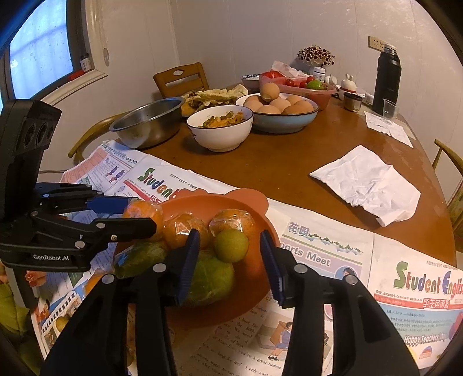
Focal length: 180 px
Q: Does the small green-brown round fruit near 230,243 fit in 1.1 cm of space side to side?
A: no
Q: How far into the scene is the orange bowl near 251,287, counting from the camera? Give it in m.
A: 0.127 m
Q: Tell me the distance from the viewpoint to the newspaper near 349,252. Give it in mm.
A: 145 mm
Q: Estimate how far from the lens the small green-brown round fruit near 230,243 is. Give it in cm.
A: 12.7 cm
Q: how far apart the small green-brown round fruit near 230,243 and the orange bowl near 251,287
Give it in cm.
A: 4.3 cm
